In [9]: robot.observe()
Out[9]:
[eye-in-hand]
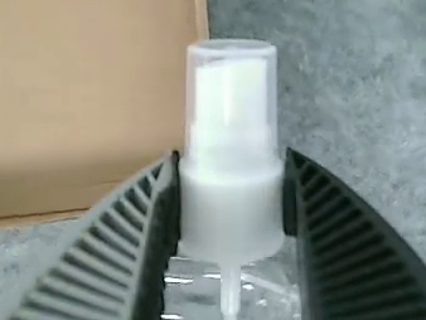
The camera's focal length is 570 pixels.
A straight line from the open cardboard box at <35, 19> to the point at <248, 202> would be 22.3 centimetres long.
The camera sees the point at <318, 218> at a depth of 10.8 centimetres.
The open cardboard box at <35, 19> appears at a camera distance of 30.4 centimetres.
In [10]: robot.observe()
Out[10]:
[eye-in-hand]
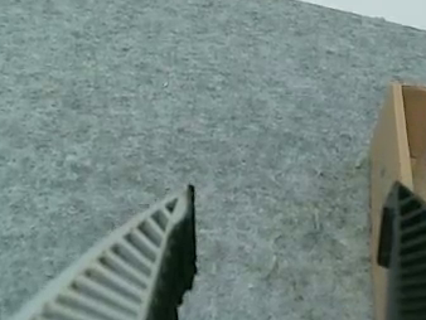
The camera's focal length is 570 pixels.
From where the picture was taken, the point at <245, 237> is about 36.5 centimetres away.
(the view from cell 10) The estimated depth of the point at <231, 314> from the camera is 33.1 centimetres.
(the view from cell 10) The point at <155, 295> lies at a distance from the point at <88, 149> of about 32.1 centimetres.
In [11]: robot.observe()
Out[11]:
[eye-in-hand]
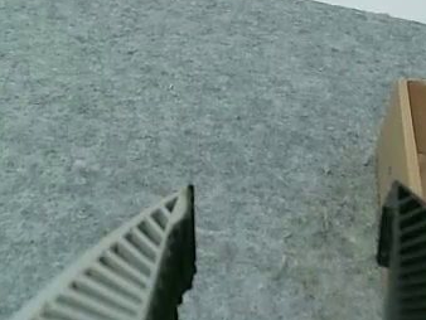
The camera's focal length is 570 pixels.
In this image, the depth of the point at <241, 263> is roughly 24.5 centimetres.
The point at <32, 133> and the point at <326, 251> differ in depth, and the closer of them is the point at <326, 251>.
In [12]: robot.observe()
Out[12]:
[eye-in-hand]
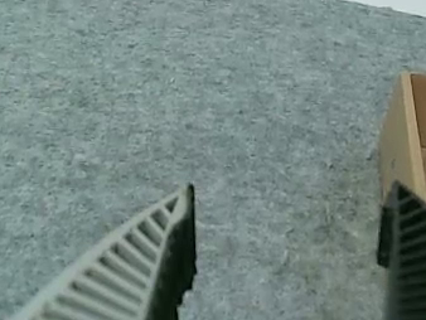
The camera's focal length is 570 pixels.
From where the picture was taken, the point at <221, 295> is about 24.0 centimetres away.
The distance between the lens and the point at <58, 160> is 28.3 centimetres.
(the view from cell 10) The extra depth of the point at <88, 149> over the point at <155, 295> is 31.1 centimetres.
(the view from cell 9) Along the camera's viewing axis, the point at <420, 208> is 29.6 centimetres out.
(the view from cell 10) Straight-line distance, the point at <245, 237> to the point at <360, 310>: 8.2 centimetres.
